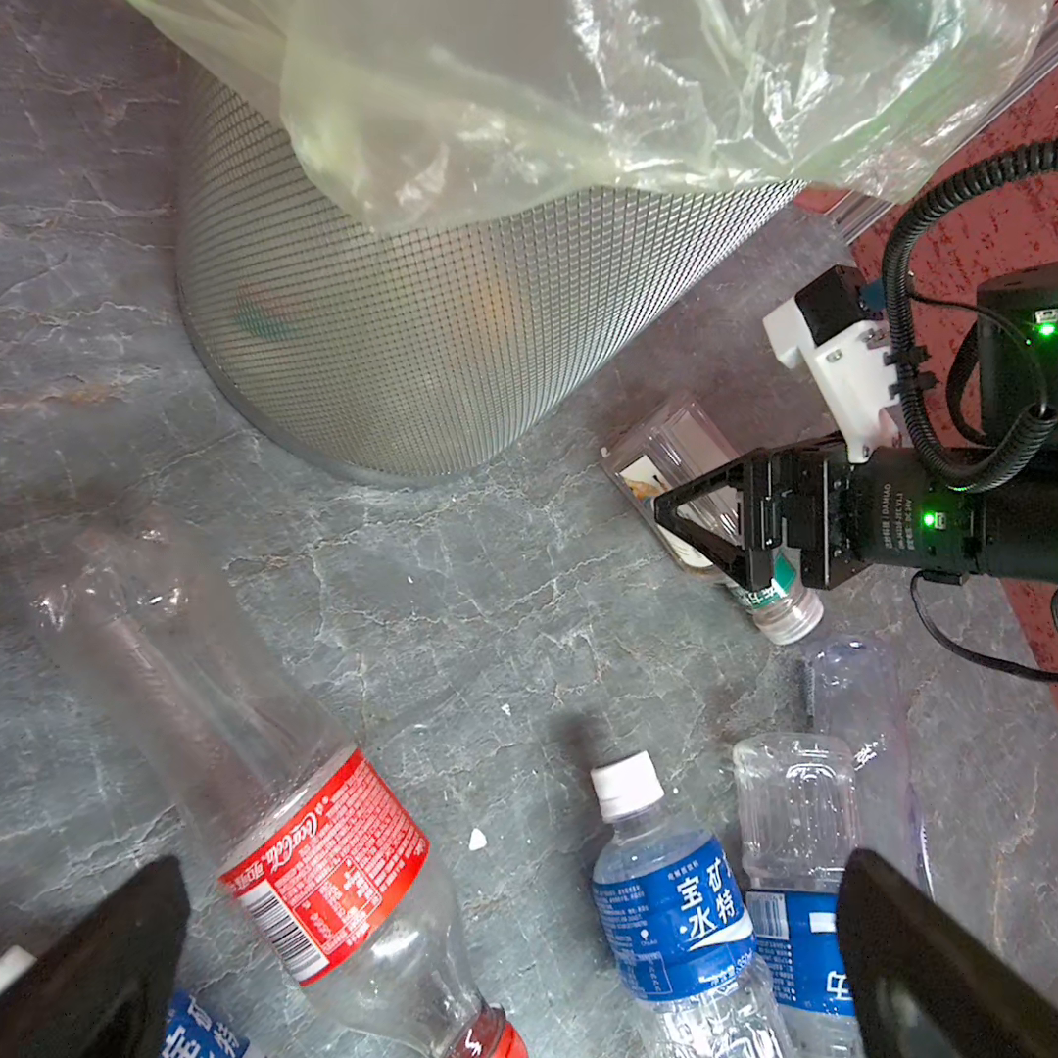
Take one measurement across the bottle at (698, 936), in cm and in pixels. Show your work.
Physical size ≈ 6.0 cm
Edges: (618, 965), (748, 918)
Apparent size = sqrt((748 - 618)^2 + (965 - 918)^2) = 138 px
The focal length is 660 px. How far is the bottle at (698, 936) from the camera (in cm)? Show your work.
Depth = focal length * physical size / apparent size = 660 * 6.0 / 138 = 28.7 cm
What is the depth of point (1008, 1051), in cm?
6.3
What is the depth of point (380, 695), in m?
0.315
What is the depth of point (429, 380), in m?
0.271
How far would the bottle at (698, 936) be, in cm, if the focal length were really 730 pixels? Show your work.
Depth = focal length * physical size / apparent size = 730 * 6.0 / 138 = 31.7 cm
